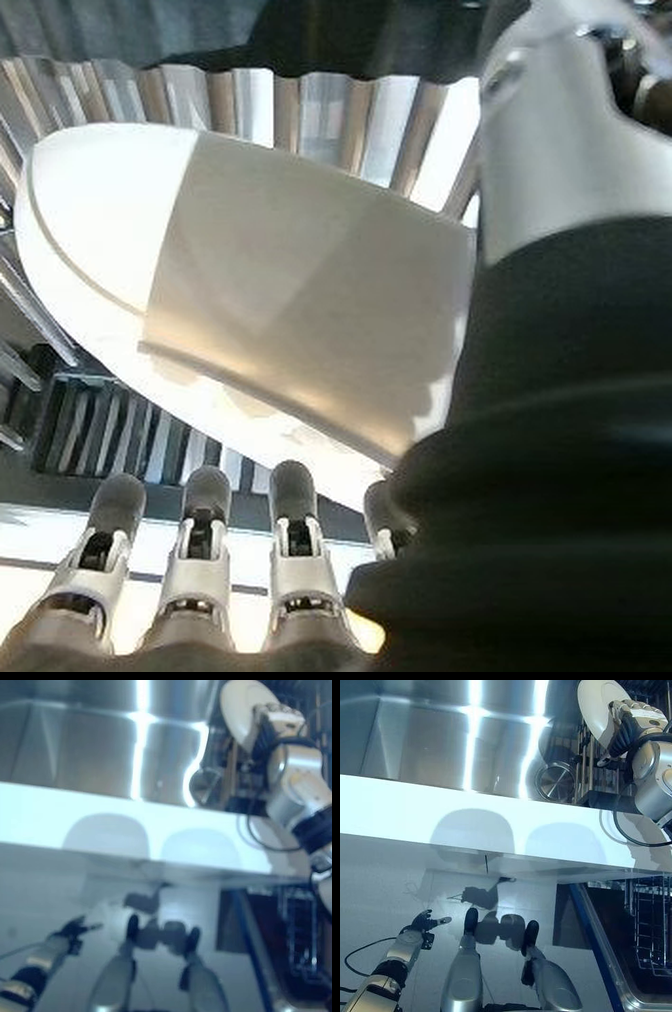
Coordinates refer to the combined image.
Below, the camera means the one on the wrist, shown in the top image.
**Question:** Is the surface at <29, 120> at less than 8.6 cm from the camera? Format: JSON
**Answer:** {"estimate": false}

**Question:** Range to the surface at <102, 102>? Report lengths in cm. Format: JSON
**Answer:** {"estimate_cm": 13.4}

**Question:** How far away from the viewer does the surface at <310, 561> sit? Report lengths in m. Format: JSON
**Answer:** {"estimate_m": 0.106}

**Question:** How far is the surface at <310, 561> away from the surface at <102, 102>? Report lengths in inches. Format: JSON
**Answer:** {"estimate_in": 4.5}

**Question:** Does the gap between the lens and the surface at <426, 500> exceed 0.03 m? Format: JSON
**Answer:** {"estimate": true}

